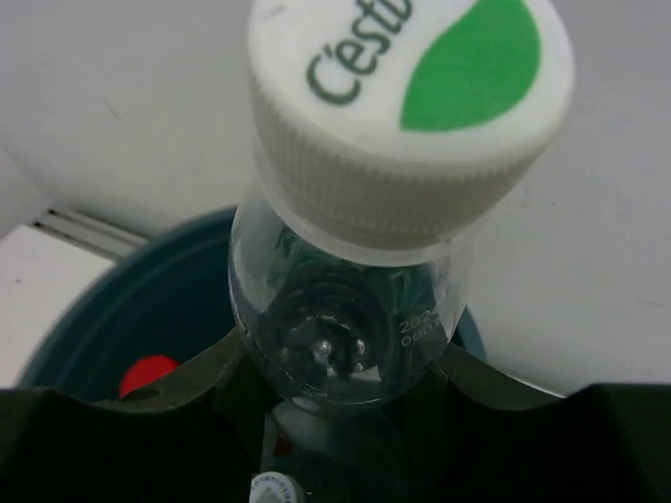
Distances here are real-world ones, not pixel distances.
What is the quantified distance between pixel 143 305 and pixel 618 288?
1.073 ft

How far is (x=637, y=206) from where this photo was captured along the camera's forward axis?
24.6 cm

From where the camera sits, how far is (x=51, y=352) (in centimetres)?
21.7

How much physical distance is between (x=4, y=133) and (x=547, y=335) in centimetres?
80.0

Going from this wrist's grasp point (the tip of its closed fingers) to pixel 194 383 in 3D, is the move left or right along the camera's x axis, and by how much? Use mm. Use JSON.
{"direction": "left", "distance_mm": 27}

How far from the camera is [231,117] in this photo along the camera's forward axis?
14.09 inches

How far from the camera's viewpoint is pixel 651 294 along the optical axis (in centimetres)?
28.6

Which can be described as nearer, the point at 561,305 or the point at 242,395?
the point at 242,395

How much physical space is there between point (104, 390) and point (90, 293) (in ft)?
0.187

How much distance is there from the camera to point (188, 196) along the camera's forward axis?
49.5 cm

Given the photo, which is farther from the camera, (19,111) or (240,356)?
(19,111)

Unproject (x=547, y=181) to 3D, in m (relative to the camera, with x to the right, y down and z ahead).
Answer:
(0.131, -0.048, 0.262)

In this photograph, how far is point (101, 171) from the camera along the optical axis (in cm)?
56.1

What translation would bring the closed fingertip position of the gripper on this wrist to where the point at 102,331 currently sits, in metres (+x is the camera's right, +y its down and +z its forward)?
(-0.138, 0.022, 0.090)

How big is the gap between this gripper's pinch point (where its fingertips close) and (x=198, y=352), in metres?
0.187

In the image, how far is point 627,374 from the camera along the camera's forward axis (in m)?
0.356

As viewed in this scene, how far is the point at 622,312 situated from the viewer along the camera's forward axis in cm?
31.0

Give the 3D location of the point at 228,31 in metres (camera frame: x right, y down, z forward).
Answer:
(-0.082, -0.161, 0.293)

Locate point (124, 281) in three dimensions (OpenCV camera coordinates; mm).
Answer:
(-131, 15, 246)

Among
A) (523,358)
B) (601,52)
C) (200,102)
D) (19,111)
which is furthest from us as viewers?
(19,111)

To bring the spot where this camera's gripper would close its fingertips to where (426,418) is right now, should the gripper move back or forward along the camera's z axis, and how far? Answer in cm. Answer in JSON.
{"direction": "back", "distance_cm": 5.3}

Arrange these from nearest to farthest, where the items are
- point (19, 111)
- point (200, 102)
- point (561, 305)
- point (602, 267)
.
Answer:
1. point (602, 267)
2. point (561, 305)
3. point (200, 102)
4. point (19, 111)

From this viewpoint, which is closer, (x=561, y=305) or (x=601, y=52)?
(x=601, y=52)

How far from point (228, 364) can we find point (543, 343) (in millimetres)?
360

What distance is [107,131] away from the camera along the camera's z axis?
475 mm

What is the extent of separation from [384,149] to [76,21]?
44.3 centimetres

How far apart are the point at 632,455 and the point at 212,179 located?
452 millimetres
